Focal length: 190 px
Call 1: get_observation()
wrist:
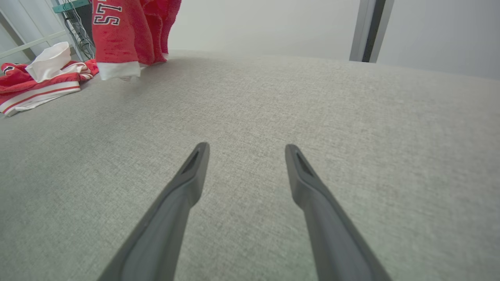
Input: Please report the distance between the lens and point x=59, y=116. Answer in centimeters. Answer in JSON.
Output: {"answer_cm": 26.0}
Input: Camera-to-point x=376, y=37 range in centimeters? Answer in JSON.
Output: {"answer_cm": 47.7}
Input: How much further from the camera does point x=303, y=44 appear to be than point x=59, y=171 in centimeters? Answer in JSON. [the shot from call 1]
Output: {"answer_cm": 39.2}
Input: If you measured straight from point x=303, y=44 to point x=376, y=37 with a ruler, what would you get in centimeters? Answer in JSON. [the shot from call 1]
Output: {"answer_cm": 18.7}
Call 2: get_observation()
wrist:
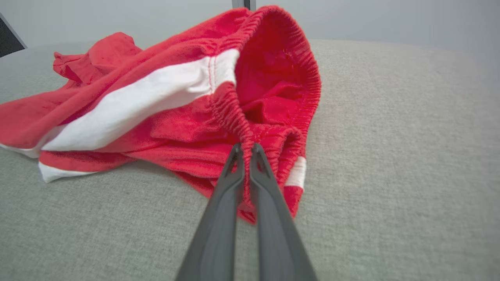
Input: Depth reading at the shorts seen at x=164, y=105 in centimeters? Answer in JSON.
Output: {"answer_cm": 11.2}
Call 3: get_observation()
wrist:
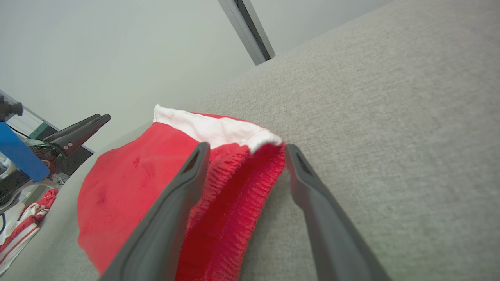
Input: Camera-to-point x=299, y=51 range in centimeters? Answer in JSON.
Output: {"answer_cm": 26.4}
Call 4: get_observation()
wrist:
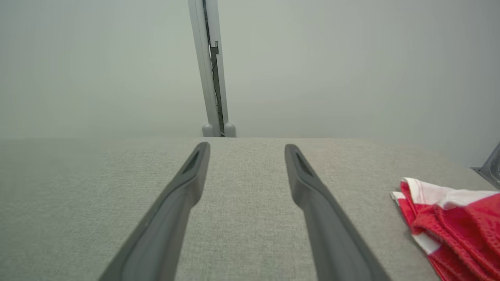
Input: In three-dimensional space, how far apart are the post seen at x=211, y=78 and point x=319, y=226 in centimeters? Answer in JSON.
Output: {"answer_cm": 58.2}
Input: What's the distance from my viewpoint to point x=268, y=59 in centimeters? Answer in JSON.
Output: {"answer_cm": 54.1}
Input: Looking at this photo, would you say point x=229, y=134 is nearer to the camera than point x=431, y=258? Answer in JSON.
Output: {"answer": false}
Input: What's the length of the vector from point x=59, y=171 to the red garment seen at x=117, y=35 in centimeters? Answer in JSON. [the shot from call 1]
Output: {"answer_cm": 18.3}
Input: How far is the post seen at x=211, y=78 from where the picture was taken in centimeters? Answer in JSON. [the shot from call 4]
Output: {"answer_cm": 58.7}
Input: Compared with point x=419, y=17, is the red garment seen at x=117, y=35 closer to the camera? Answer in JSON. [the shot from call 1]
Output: {"answer": true}
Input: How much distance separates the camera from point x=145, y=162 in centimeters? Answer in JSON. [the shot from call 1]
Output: {"answer_cm": 16.3}
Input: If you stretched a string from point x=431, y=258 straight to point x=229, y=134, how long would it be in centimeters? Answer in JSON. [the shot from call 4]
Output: {"answer_cm": 57.5}
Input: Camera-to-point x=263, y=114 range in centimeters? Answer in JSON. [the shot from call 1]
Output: {"answer_cm": 19.1}
